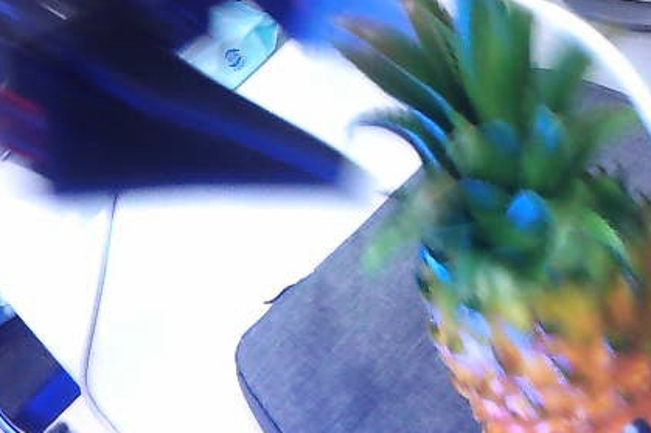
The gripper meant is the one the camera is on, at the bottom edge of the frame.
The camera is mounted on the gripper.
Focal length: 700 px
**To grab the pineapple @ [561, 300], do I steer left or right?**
I'm going with right.

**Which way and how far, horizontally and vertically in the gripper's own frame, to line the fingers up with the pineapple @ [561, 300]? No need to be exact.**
Move 2 in right and 3 in down.

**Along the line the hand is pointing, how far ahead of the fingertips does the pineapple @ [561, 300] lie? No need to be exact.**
That'd be 4 in.

